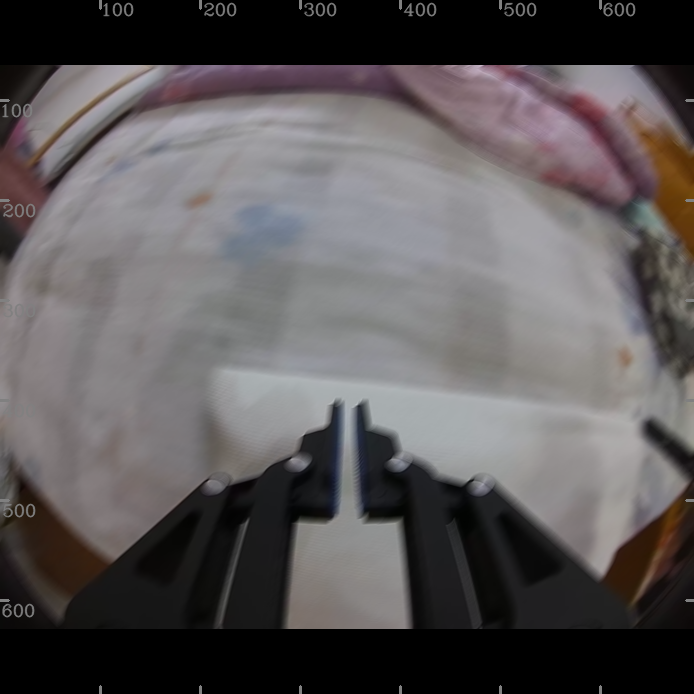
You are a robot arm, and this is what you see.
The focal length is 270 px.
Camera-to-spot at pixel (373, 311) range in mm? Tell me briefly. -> Close to 237 mm.
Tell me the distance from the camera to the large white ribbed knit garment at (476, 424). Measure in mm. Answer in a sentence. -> The camera is 198 mm from the large white ribbed knit garment at (476, 424).
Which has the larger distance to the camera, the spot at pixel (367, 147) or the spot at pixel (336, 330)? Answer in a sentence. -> The spot at pixel (367, 147) is further away.
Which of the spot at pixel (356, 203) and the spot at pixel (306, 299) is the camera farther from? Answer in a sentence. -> The spot at pixel (356, 203) is further away.
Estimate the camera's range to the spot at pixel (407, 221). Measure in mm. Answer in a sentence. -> The camera is 281 mm from the spot at pixel (407, 221).
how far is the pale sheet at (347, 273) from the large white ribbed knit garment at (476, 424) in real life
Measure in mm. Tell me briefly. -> Straight line: 179 mm.
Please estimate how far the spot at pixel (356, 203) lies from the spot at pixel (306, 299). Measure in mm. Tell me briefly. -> Estimated: 146 mm.
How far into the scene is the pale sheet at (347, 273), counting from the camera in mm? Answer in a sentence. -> It's roughly 245 mm from the lens.
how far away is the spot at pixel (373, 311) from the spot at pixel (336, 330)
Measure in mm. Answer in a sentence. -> They're about 39 mm apart.
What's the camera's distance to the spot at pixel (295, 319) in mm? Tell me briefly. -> Depth: 231 mm.
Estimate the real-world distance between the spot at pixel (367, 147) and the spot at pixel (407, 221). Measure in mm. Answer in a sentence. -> I'd say 200 mm.
